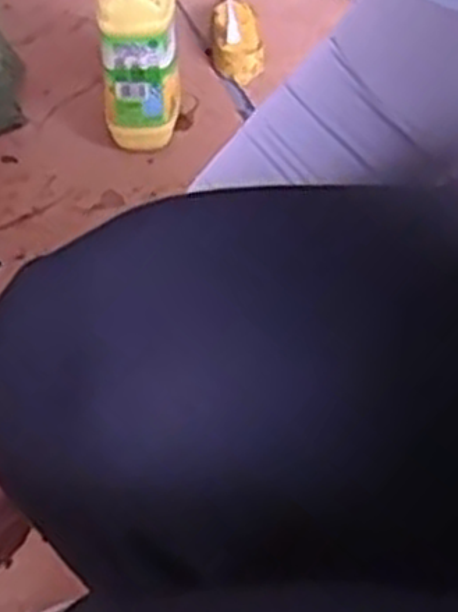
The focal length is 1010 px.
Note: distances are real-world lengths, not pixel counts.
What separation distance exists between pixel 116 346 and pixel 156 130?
29.95 inches

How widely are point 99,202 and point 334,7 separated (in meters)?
0.426

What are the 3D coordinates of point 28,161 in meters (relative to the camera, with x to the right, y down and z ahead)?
(-0.207, -0.150, 1.036)

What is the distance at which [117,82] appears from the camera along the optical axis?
97.1 cm

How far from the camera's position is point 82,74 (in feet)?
3.700

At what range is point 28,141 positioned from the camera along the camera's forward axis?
105.3 cm

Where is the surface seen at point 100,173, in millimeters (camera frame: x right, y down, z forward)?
(-131, -135, 1023)

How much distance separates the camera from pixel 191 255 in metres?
0.318

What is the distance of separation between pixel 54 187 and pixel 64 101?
137 mm

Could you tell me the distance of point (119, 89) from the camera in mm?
974

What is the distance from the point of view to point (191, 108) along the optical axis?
109.7cm

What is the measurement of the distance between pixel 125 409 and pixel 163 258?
0.051 meters

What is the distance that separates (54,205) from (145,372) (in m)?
0.729

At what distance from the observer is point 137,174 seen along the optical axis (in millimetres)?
1026

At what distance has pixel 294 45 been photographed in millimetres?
1233

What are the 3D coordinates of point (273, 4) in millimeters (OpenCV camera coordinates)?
(55, -373, 1240)

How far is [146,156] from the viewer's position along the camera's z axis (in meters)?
1.037

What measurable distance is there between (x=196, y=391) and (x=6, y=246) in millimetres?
686
